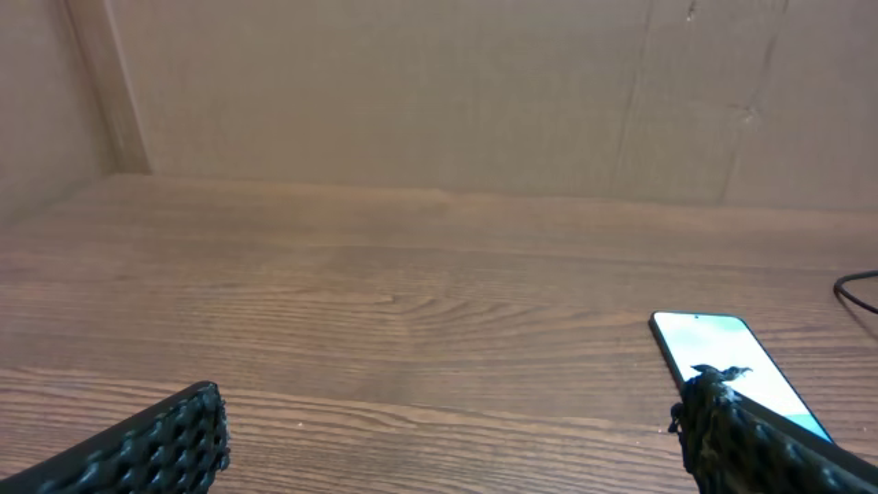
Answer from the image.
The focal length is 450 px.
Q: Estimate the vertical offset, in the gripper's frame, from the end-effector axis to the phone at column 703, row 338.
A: down by 14.8 centimetres
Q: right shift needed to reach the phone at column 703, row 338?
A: yes
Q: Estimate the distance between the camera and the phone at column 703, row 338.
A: 35.2 centimetres
